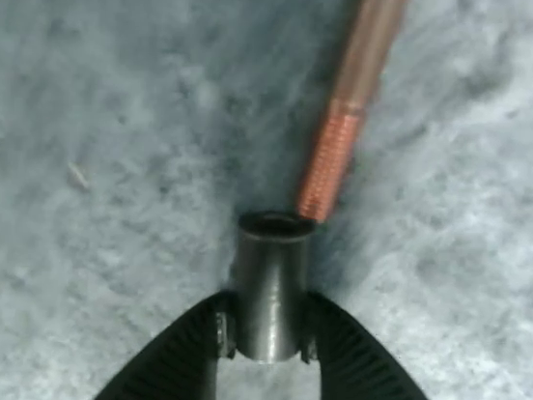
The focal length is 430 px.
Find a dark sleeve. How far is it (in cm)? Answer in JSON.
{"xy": [270, 276], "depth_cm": 9.6}
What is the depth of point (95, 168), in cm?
10.2
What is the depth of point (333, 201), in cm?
10.2
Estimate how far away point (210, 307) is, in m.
0.107
